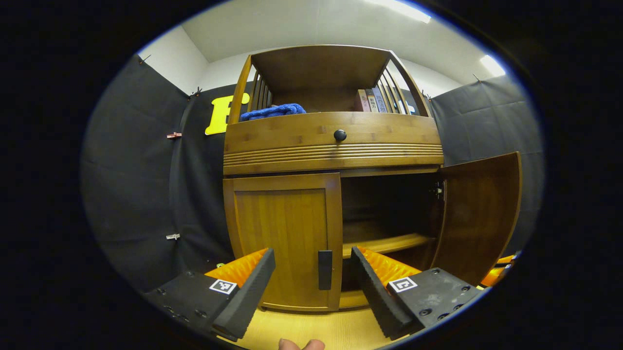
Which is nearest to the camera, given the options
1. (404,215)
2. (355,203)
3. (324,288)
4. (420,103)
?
(324,288)

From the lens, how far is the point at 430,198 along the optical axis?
12.85 inches

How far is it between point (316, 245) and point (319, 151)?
236 mm

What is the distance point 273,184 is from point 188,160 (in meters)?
0.800

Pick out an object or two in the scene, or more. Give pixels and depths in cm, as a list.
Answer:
- shelf (384, 243): 34.1 cm
- blue cloth (270, 112): 38.2 cm
- wooden shoe cabinet (331, 146): 32.1 cm

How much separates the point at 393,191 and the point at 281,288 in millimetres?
592

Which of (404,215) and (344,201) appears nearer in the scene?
(404,215)

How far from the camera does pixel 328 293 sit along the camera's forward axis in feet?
1.033

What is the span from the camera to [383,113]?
1.025ft

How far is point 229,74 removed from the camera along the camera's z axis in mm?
834

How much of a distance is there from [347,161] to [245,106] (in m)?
0.807

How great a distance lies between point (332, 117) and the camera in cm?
32.4

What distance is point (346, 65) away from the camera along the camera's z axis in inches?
19.50

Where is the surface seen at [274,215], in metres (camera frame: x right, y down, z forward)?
(-0.079, 0.096, 0.330)

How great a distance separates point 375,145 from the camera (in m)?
0.311

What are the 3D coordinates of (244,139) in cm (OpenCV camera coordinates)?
(-15.7, -10.4, 33.8)

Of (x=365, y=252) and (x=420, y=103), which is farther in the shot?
(x=420, y=103)

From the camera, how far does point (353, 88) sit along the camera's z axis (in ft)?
2.258
